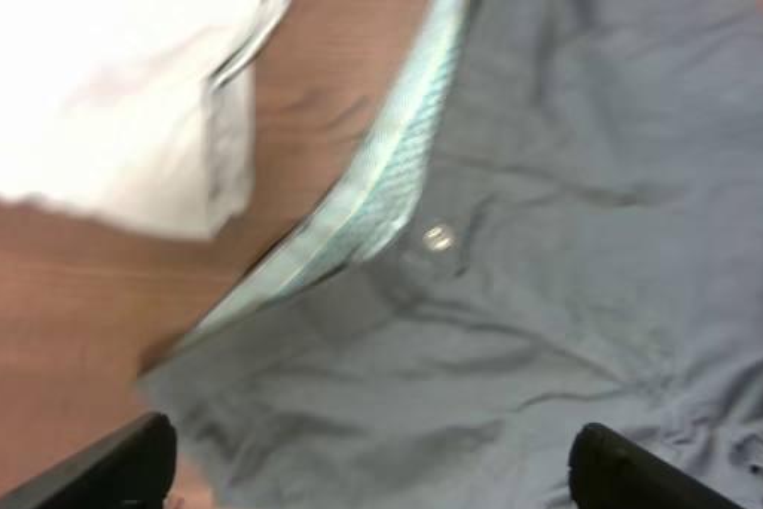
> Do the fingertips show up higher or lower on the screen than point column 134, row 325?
lower
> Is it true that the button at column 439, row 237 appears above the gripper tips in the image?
yes
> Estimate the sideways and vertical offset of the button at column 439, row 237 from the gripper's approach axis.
4.2 centimetres to the right, then 5.1 centimetres down
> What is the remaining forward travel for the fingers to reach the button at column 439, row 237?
22.8 centimetres
